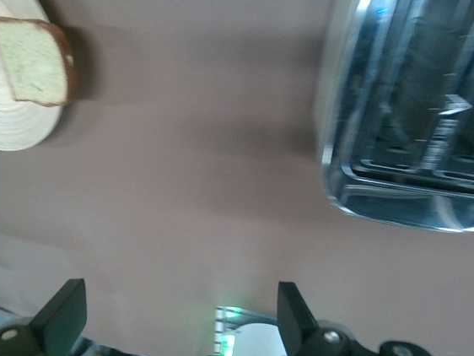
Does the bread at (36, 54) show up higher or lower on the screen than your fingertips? higher
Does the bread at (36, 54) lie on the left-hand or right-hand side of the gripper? left
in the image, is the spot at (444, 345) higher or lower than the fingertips lower
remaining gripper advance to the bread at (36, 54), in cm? 28.1
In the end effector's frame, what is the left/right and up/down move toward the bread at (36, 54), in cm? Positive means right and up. (-20.6, 17.9)
